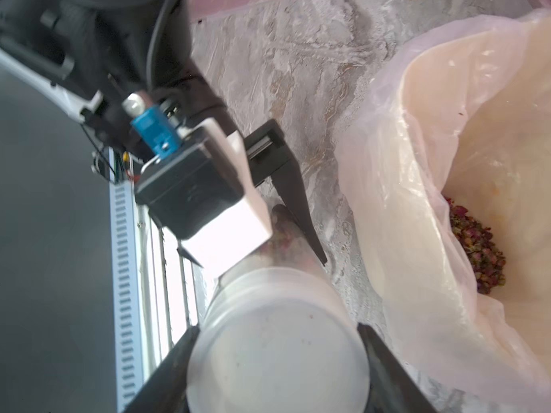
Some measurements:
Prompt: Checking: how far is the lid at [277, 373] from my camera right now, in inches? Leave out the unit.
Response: 3.1

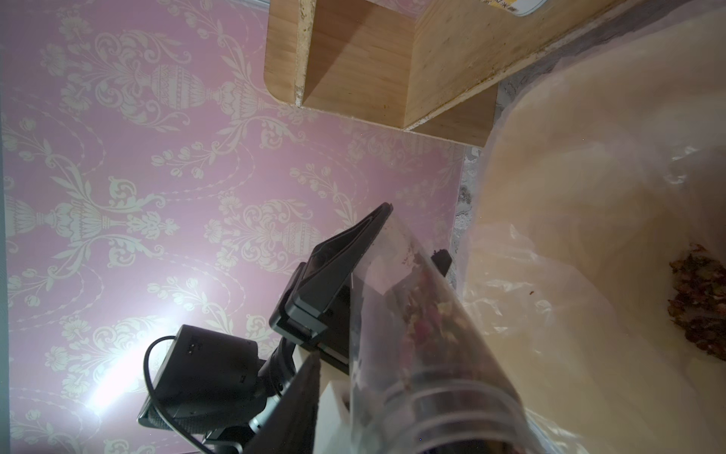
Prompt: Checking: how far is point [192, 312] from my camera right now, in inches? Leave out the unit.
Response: 23.6

